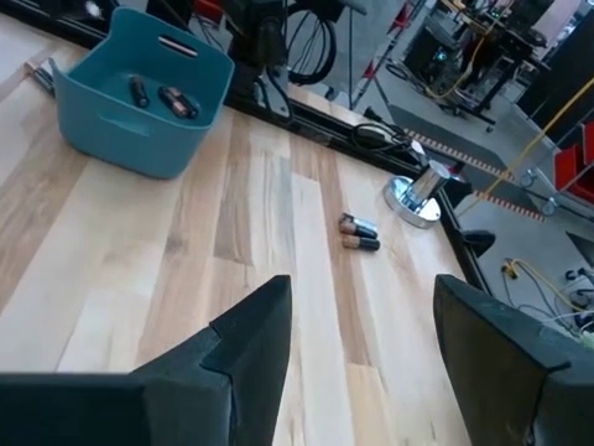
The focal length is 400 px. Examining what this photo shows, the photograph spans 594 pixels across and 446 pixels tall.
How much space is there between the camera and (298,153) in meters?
0.594

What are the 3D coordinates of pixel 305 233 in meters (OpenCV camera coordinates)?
(0.010, 0.012, 0.468)

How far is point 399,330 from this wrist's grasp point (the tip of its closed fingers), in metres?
0.346

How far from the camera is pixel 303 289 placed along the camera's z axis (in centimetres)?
40.6

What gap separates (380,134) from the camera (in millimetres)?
679

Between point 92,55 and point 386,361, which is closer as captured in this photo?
point 386,361

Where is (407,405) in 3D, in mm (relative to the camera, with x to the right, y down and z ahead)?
(103, 169, 361)

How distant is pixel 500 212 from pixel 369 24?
192.8 cm

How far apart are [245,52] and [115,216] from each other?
318mm

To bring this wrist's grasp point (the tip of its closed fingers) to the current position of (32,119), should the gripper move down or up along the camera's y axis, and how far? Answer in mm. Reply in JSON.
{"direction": "up", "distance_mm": 119}

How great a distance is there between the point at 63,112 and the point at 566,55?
5.491 metres

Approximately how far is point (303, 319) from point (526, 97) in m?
5.463

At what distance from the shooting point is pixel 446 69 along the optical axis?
4.551m

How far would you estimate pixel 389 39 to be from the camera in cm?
232.7

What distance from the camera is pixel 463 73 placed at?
442.6cm

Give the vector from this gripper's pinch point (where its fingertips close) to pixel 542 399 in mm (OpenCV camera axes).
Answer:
(18, 7, -52)

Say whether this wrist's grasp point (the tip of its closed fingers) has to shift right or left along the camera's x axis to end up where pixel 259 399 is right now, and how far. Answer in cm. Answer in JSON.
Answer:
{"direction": "left", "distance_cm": 2.5}

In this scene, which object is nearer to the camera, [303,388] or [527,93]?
[303,388]

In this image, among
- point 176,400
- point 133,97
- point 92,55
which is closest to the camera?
point 176,400

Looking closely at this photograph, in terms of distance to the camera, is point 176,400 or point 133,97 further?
point 133,97

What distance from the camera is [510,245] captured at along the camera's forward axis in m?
2.833

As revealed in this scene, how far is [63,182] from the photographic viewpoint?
14.41 inches

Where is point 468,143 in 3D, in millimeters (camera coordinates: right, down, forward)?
(1704, -793, 3859)

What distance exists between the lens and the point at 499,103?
482.1 cm

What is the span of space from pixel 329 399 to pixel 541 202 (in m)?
4.094

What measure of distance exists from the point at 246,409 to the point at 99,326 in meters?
0.264

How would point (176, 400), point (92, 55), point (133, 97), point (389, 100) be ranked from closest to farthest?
point (176, 400), point (92, 55), point (133, 97), point (389, 100)
